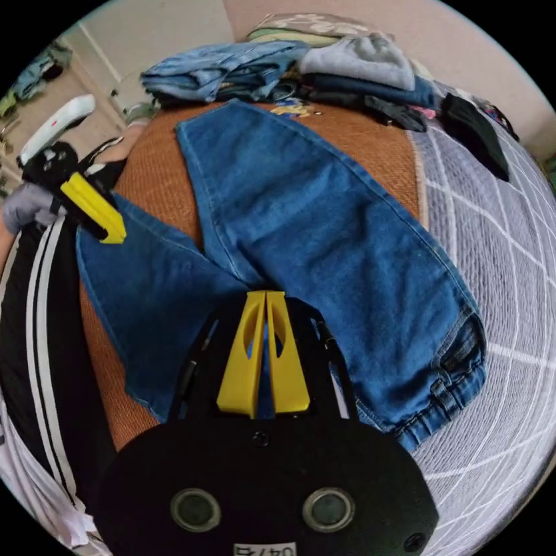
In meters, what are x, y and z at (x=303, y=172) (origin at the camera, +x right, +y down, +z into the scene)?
(0.038, -0.157, 0.252)

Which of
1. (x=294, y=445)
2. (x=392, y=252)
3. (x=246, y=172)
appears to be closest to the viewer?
(x=294, y=445)

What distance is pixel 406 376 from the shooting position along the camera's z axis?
0.536ft

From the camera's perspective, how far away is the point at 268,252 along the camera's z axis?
0.740ft

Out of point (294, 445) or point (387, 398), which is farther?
point (387, 398)

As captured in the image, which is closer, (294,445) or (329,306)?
(294,445)

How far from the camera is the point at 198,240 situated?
25.0 centimetres

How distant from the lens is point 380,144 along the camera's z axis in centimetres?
25.4

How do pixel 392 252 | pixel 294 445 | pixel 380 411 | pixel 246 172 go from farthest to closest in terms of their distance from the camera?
1. pixel 246 172
2. pixel 392 252
3. pixel 380 411
4. pixel 294 445

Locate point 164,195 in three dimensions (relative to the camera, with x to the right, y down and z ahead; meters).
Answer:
(-0.205, -0.154, 0.286)

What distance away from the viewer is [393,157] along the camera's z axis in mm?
244

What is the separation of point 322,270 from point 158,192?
32.7cm

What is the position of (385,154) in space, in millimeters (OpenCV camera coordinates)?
(181, -213, 248)

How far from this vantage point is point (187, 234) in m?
0.250

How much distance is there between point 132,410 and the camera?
0.202 metres

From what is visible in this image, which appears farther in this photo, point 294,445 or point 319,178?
point 319,178

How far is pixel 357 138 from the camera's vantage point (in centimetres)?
26.4

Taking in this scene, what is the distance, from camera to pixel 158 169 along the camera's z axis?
31.2 cm

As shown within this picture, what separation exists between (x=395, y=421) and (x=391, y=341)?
99 mm

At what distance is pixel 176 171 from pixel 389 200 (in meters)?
0.369

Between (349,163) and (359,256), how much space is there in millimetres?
153

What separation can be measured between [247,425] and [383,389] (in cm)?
19.2

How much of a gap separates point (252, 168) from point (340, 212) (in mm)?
154
